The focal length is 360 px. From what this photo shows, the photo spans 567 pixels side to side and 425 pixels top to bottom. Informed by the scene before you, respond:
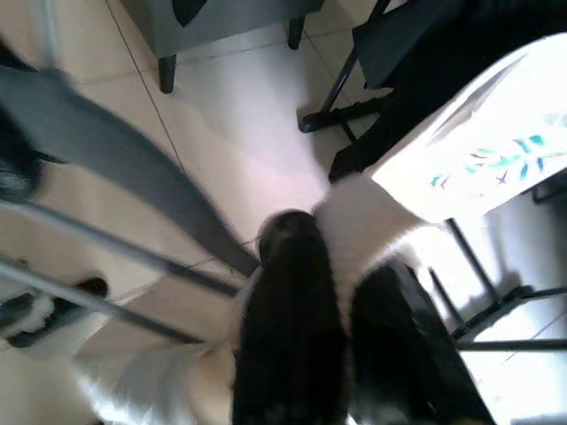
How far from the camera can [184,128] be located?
855 mm

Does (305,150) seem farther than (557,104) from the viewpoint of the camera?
Yes

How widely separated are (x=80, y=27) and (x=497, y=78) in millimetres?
919

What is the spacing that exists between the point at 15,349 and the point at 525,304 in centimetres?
121.7

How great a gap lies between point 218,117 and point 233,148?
0.090 m

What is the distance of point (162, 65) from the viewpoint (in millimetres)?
865

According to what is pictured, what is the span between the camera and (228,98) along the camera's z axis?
90.0cm

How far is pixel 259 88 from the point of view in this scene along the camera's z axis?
0.924m

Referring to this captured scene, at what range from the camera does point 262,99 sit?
91.8 centimetres

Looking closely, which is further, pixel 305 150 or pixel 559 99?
pixel 305 150

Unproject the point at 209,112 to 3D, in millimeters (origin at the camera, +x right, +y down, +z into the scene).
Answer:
(-184, -236, 881)

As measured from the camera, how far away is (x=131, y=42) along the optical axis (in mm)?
902

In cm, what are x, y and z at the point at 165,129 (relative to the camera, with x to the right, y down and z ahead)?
(-28.3, -18.4, 84.5)

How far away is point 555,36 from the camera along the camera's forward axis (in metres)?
0.354

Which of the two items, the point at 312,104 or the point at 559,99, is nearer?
the point at 559,99

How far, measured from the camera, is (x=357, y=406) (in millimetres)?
65

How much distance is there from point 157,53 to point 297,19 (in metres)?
0.408

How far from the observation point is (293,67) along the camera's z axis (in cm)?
96.7

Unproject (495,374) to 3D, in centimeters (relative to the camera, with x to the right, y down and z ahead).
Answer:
(51.6, 40.8, 85.1)

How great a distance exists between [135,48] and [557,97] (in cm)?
89.8

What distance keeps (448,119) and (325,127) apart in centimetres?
51.5
